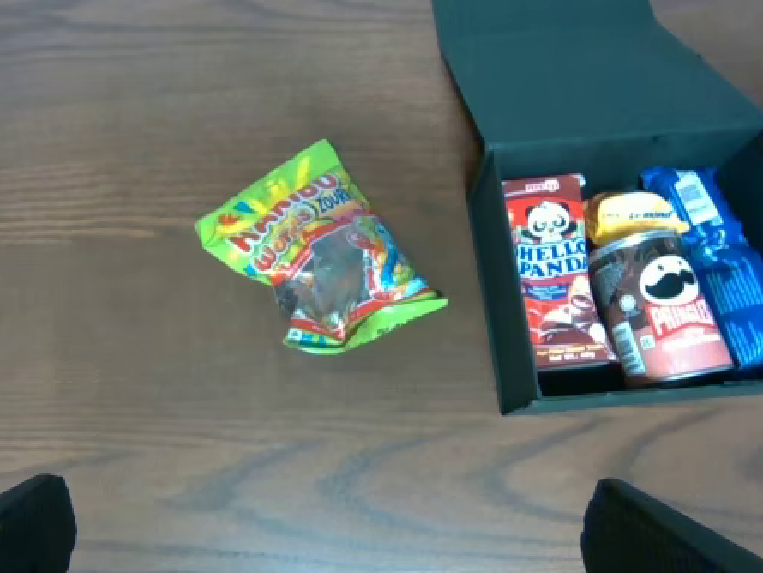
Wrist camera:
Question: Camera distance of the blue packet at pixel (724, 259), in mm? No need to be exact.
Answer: 391 mm

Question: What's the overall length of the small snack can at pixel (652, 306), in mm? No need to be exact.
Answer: 101 mm

